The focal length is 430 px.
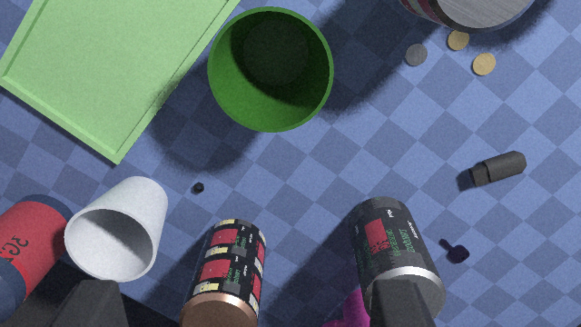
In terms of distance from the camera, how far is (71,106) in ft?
1.328

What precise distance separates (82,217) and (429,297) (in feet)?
1.000

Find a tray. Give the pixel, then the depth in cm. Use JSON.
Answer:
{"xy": [107, 62], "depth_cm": 38.7}

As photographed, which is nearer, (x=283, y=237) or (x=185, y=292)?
(x=283, y=237)

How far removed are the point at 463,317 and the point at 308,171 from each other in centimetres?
26.6

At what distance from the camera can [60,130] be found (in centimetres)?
41.8

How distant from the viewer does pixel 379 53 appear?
38.4 cm

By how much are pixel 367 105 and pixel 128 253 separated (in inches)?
10.61

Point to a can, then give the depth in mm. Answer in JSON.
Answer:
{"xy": [392, 251], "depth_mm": 354}

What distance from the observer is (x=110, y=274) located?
0.394 meters

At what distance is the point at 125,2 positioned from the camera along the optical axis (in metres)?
0.366

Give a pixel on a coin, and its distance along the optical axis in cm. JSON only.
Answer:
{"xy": [416, 54], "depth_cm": 38.1}

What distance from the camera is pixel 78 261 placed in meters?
0.384

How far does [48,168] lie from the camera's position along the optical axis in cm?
43.5

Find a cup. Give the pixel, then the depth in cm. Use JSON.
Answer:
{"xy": [270, 69], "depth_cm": 38.7}

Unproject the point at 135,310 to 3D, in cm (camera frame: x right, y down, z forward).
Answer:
(-25.9, 24.5, 71.9)

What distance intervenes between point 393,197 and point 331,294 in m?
0.141

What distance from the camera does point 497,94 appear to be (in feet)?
1.304

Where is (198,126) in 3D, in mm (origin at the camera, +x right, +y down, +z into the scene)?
(-89, -35, 414)

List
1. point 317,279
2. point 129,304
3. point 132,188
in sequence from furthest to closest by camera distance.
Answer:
1. point 129,304
2. point 317,279
3. point 132,188

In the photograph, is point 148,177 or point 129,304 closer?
point 148,177

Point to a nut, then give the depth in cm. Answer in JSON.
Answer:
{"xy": [199, 190], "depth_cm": 44.0}
